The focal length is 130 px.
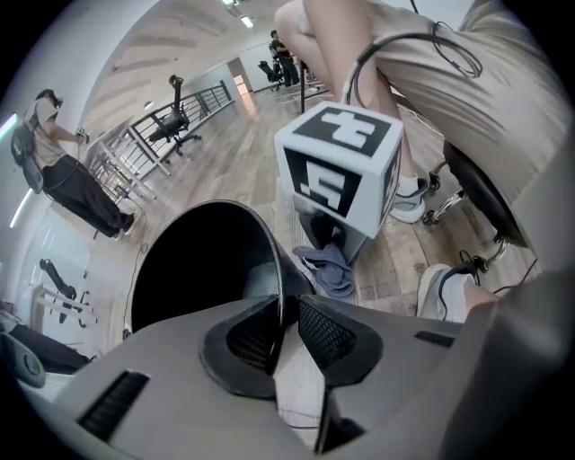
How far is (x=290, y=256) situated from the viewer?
0.359 meters

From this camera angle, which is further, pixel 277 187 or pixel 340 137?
pixel 277 187

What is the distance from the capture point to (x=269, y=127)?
0.940 metres

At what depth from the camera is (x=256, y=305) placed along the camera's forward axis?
3.19 inches

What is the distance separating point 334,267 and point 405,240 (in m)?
0.267

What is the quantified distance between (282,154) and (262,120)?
1.456 m

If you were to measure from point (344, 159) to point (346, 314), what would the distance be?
3.23 inches

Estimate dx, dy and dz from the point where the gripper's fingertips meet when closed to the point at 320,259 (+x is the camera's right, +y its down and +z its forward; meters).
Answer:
(0.037, -0.012, 0.077)

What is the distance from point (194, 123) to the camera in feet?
8.473

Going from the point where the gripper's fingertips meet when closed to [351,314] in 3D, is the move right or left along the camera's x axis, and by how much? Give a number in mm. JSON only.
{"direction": "right", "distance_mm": 27}

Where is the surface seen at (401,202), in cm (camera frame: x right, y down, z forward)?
(28.6, -7.1, 28.2)

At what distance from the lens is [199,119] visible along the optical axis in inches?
105.59

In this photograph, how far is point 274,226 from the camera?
0.424m

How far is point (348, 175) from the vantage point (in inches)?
2.57

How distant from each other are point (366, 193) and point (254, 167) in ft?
2.240

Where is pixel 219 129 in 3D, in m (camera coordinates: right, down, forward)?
(-0.927, -1.362, 1.469)

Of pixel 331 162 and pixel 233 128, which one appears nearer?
pixel 331 162

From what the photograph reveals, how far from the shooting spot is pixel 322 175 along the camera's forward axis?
0.259ft

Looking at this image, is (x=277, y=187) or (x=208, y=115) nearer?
(x=277, y=187)

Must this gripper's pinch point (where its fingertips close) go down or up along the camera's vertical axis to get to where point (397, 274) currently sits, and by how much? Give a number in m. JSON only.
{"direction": "down", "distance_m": 0.051}

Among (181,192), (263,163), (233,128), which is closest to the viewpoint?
(263,163)

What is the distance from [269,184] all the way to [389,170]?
1.698 ft

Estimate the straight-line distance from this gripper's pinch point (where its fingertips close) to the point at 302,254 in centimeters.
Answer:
10.3

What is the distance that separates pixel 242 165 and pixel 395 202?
2.384 feet

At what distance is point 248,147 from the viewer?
80.7cm

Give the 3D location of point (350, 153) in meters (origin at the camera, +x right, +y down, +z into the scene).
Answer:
(0.031, -0.039, 0.059)

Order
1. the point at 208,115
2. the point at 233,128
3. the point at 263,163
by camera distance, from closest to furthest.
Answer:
the point at 263,163 < the point at 233,128 < the point at 208,115
